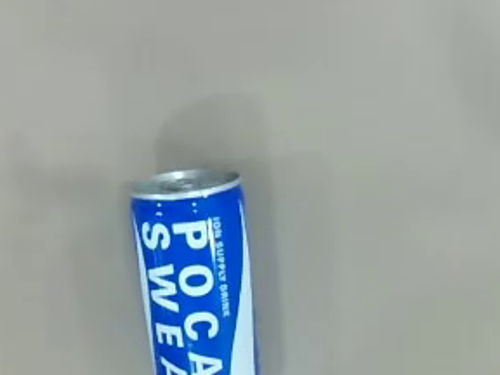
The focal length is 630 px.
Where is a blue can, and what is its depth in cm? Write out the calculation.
Position in the image: (190, 212)
Opposite edges: (146, 316), (252, 306)
Size in pixels = √((252 − 146)² + (316 − 306)²) = 106 px
Physical size ≈ 4.7 cm
Distance = focal length × physical size / size in pixels = 630 × 4.7 / 106 = 27.9 cm
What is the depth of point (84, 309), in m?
0.339
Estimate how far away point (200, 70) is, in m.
0.293
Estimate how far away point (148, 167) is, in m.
0.311
